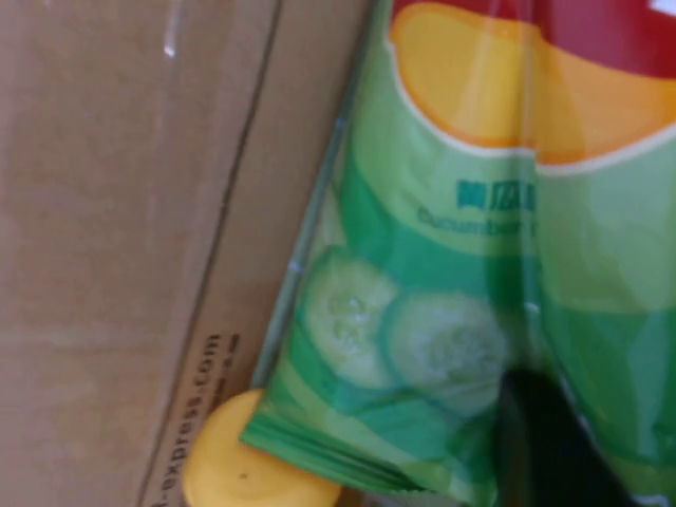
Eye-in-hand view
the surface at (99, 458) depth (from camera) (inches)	7
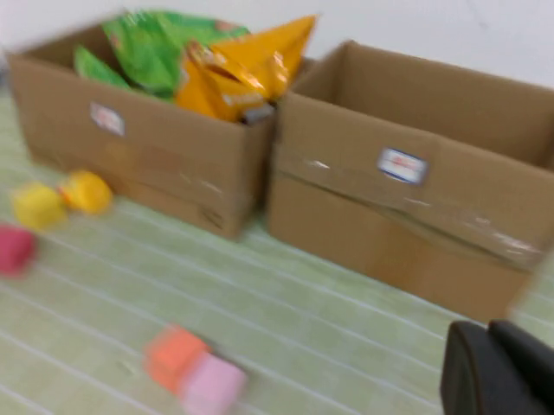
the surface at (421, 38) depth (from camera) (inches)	27
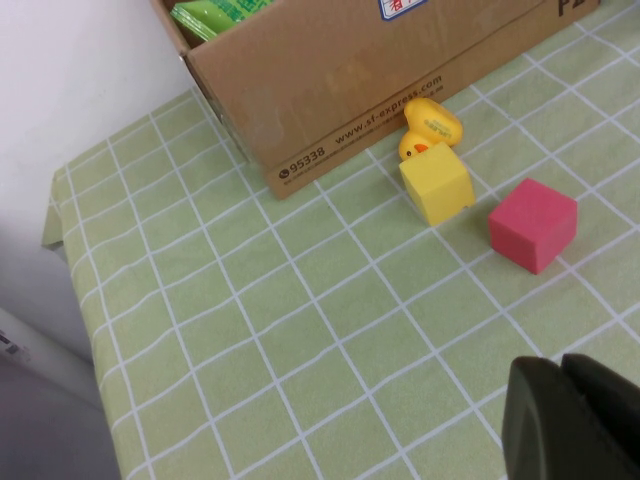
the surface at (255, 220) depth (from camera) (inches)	20
